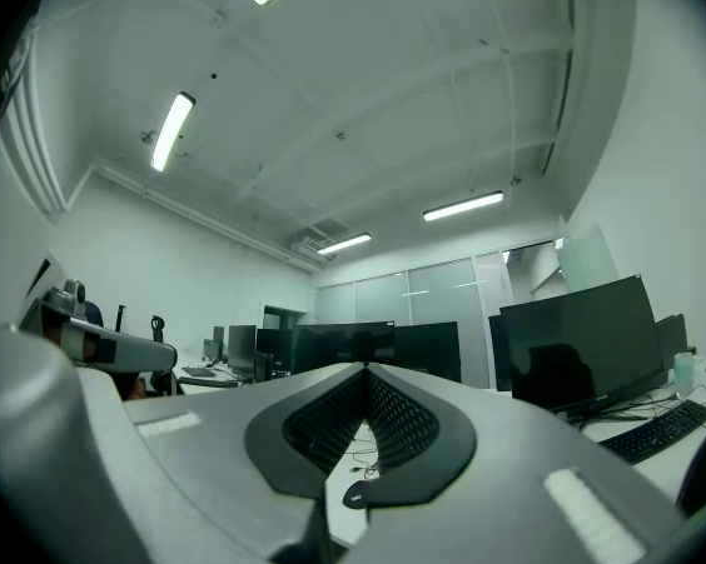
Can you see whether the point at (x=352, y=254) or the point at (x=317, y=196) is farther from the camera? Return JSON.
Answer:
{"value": "point at (x=352, y=254)"}
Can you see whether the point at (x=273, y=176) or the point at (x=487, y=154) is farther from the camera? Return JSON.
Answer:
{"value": "point at (x=273, y=176)"}
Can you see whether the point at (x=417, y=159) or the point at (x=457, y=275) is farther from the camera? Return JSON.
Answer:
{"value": "point at (x=457, y=275)"}
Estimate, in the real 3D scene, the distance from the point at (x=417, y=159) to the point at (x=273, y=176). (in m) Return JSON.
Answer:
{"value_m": 2.25}
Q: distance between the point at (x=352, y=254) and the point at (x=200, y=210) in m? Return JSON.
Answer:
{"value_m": 2.97}
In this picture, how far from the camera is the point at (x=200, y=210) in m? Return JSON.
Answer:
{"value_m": 2.46}
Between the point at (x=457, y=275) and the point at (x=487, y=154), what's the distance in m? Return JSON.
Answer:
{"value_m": 1.88}
